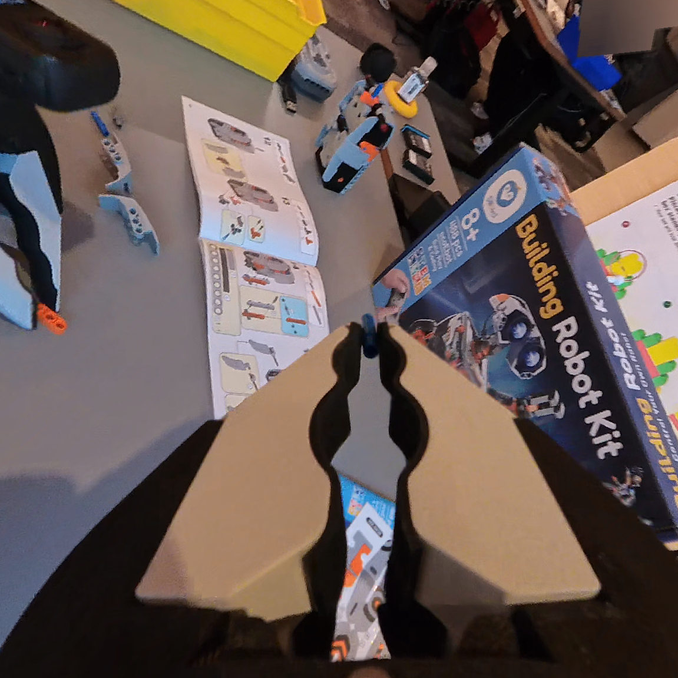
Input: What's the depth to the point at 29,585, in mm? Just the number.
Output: 269
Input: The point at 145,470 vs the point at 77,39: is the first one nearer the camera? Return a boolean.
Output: False
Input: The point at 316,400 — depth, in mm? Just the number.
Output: 101
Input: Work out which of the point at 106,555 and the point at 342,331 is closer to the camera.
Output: point at 106,555
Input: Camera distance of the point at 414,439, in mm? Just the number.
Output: 95
